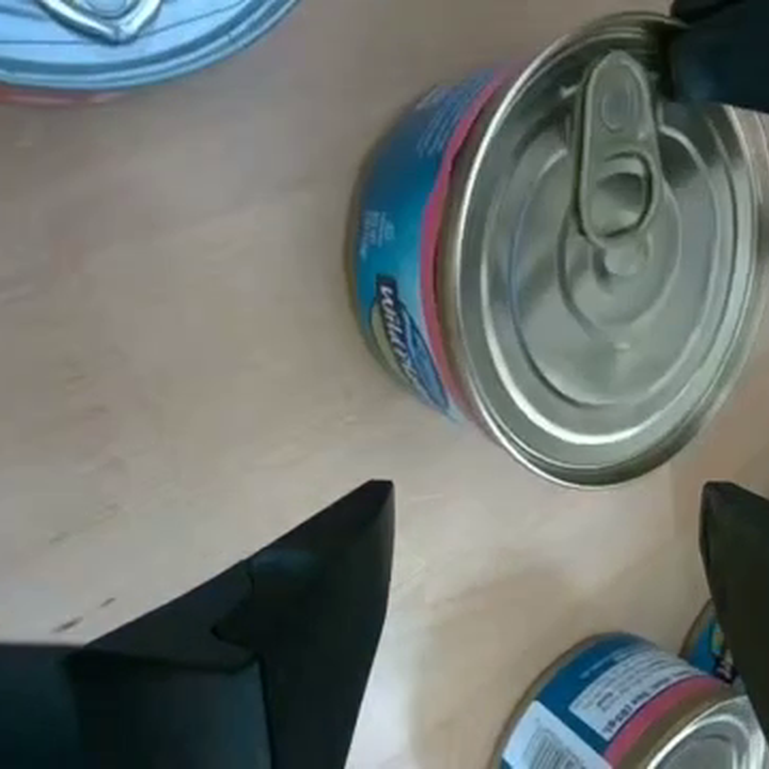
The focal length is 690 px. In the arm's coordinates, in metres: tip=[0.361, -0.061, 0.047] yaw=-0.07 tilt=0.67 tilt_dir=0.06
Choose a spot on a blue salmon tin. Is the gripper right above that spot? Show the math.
Blue salmon tin: pixel (622, 708)
Spot straight below the gripper: (365, 429)
Offset right in the picture ≈ 0.057 m
Offset up in the picture ≈ -0.083 m
Picture right, in the arm's axes = (cos(yaw), sin(yaw)) = (cos(-0.07), sin(-0.07)) = (0.998, -0.070)
Picture up, in the arm's axes = (-sin(yaw), cos(yaw)) = (0.070, 0.998)
Move = offset right * picture right + offset up * picture up = 0.057 * (0.998, -0.070) + (-0.083) * (0.070, 0.998) = (0.051, -0.087) m
New position = tip + move = (0.361, -0.061) + (0.051, -0.087) = (0.412, -0.148) m
Distance to move = sqrt(0.051^2 + (-0.087)^2) = 0.101 m
Lined up (within 0.02 m)? 0.101 >= 0.02, so no
